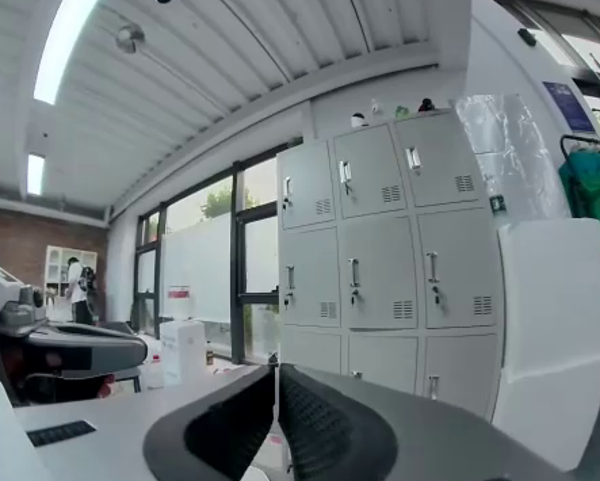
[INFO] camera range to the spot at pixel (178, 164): 94 inches.
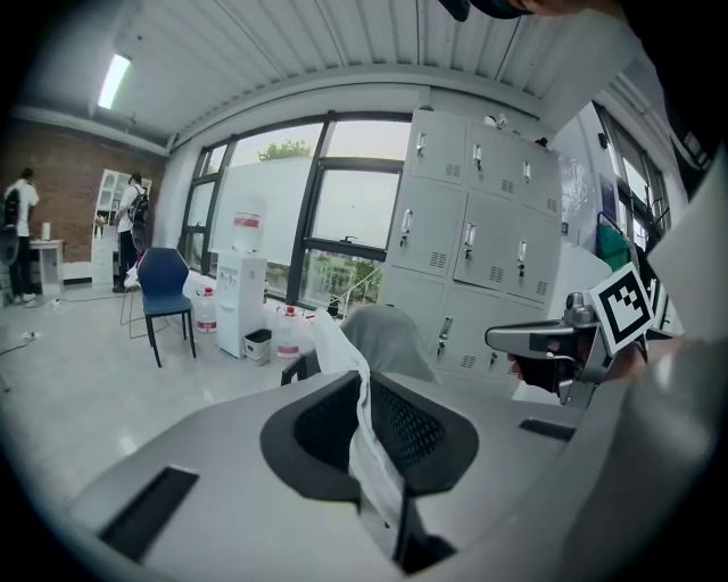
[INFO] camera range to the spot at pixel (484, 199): 27 inches.
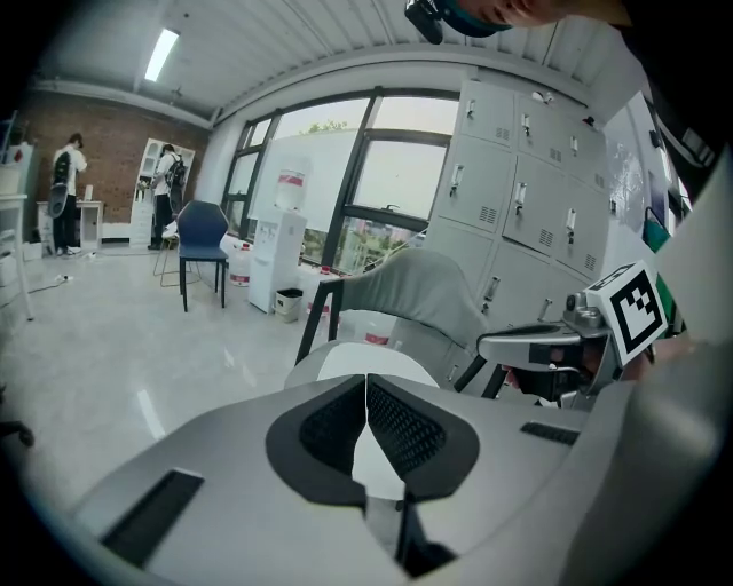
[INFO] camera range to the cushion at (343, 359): 17 inches.
